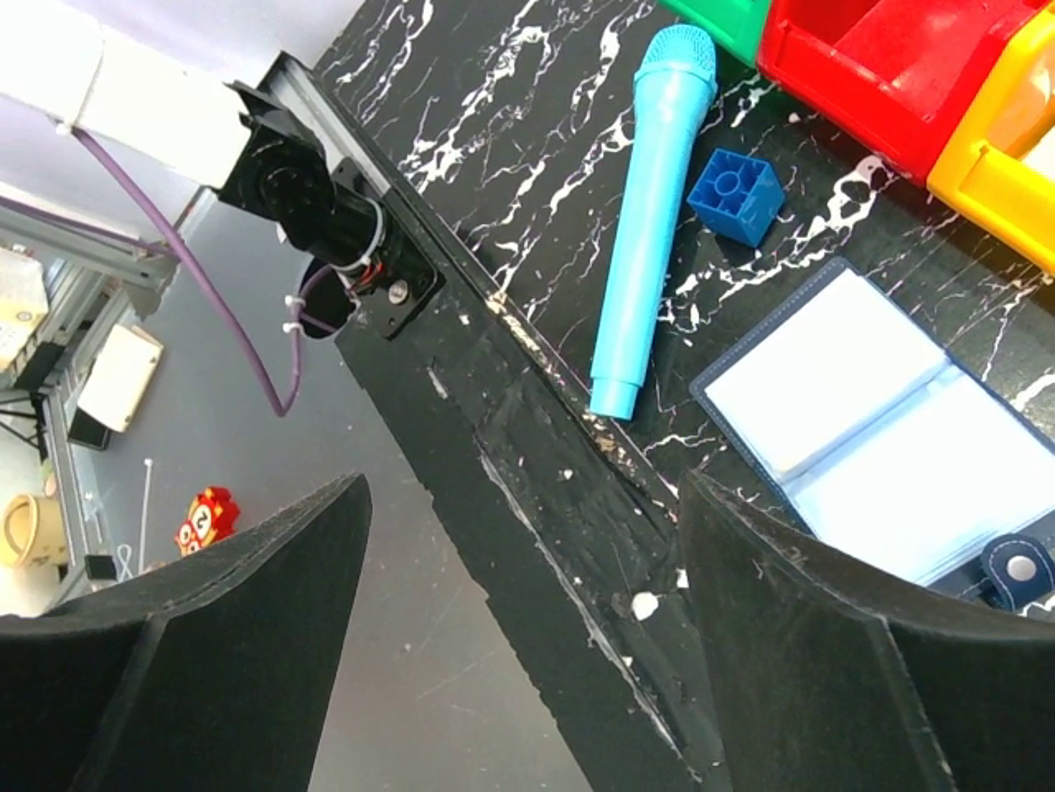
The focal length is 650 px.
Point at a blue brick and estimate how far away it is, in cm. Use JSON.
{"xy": [737, 193], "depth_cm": 33.6}
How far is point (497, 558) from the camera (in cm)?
41.7
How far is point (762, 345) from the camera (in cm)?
34.2
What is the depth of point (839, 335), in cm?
31.9
